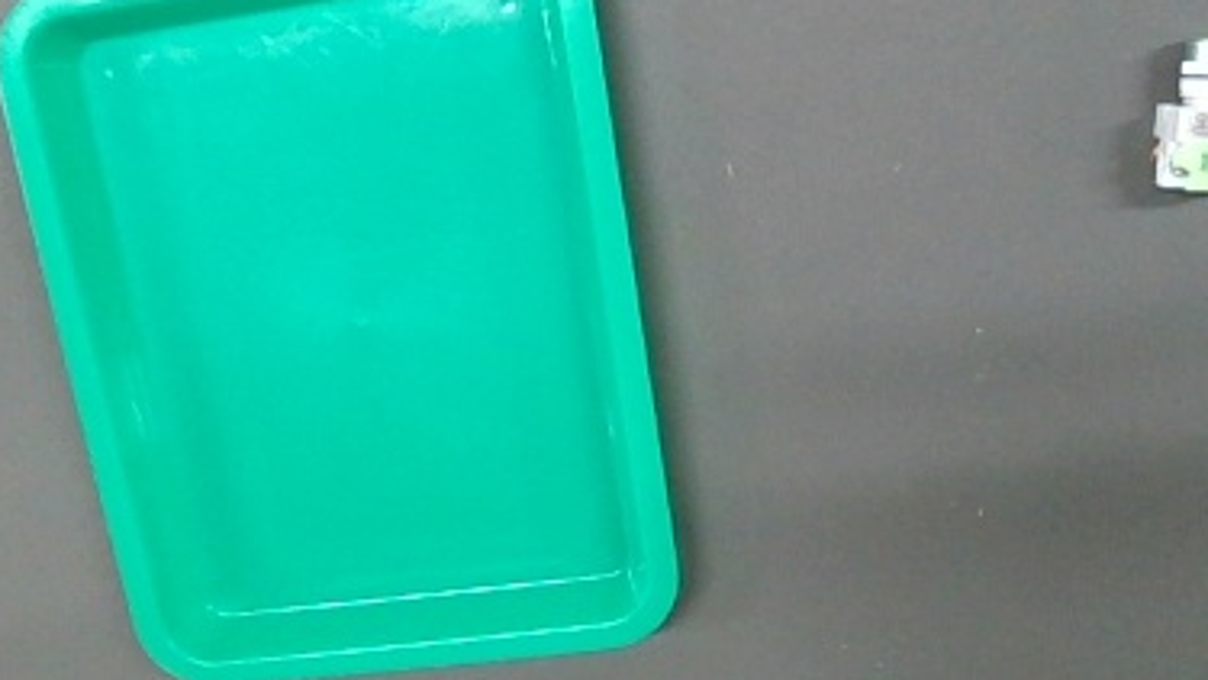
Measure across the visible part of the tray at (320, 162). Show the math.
Actual size: about 26.4 cm
Opposite edges: (64, 359), (630, 265)
Size in the image = sqrt((630 - 64)^2 + (359 - 265)^2) = 574 px
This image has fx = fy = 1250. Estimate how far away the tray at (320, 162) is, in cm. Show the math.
Depth = focal length * actual size / size in the image = 1250 * 26.4 / 574 = 57.5 cm
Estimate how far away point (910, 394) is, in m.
0.571
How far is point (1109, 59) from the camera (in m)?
0.530
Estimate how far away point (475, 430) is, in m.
0.591
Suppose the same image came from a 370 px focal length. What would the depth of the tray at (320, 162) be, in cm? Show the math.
Depth = focal length * actual size / size in the image = 370 * 26.4 / 574 = 17.0 cm
